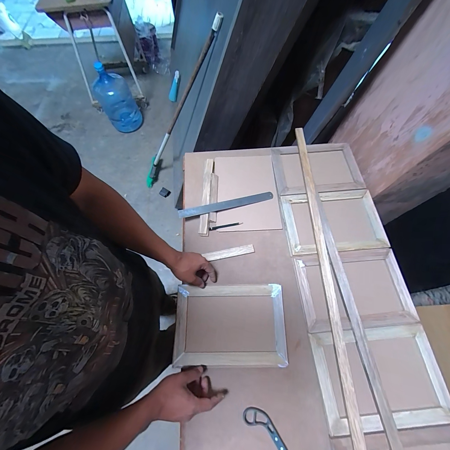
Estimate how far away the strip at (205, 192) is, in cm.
73.1
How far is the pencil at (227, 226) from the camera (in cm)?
69.2
